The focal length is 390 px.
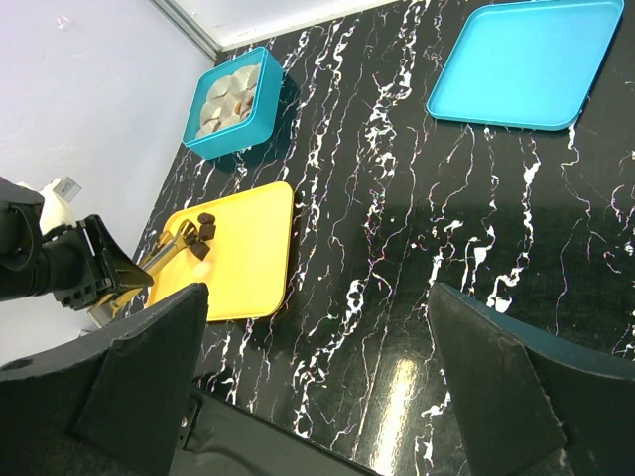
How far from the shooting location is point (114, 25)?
0.787m

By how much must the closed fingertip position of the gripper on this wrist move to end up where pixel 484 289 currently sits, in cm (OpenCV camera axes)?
(17.9, 3.1, 27.0)

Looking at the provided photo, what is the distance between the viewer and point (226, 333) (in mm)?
592

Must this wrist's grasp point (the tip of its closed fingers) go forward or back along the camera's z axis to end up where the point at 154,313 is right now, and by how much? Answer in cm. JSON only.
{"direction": "back", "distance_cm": 3.9}

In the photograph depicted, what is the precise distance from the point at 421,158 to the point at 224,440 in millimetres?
464

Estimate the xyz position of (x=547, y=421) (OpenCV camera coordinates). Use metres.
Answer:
(0.043, 0.034, 0.073)

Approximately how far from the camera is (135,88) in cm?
83.7

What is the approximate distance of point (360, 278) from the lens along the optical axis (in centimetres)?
50.6

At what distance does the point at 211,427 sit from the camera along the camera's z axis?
53.8cm

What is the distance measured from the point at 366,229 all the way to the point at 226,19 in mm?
661

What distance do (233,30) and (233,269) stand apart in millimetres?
608

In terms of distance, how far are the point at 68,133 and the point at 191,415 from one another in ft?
1.902

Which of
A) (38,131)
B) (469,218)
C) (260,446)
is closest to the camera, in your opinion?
(469,218)

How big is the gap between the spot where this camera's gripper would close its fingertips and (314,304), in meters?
0.385

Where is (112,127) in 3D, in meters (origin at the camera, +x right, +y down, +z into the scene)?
(-0.438, -0.241, 0.808)

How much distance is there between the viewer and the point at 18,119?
678 mm

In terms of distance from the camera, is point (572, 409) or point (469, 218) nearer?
point (572, 409)

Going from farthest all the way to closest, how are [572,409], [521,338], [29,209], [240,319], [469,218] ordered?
[240,319] → [469,218] → [29,209] → [521,338] → [572,409]

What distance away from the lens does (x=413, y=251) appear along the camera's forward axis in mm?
481

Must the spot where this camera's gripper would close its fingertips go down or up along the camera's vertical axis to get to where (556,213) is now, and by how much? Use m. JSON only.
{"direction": "up", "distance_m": 0.050}

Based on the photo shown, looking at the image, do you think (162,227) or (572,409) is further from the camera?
(162,227)

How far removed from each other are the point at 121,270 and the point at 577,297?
51.9 centimetres

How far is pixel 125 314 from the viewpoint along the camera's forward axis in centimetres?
75.0

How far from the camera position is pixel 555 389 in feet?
0.229

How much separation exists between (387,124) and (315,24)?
34.4cm

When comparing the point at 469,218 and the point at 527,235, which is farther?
the point at 469,218

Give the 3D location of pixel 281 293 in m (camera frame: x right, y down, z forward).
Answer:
(-0.057, 0.072, 0.550)
